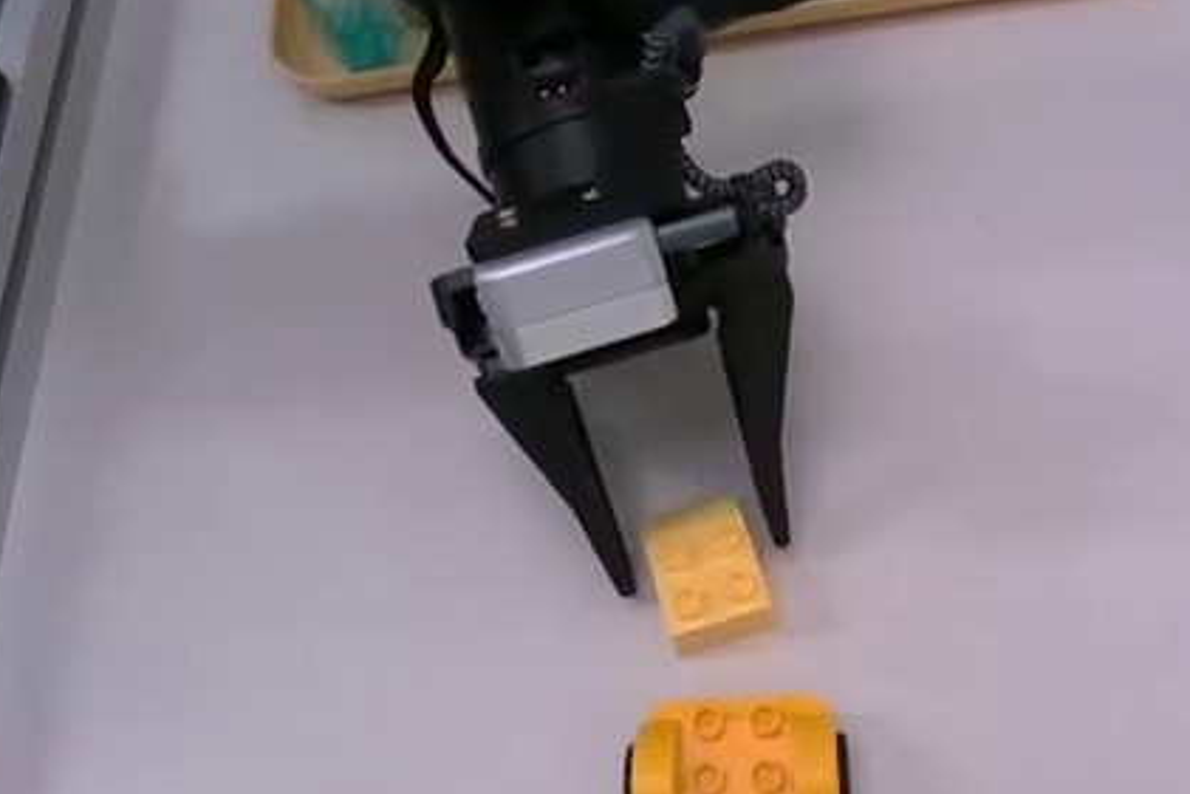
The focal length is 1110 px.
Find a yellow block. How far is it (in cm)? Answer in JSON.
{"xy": [705, 555], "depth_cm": 33.3}
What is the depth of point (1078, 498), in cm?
34.7
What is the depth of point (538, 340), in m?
0.26
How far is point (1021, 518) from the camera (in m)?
0.35
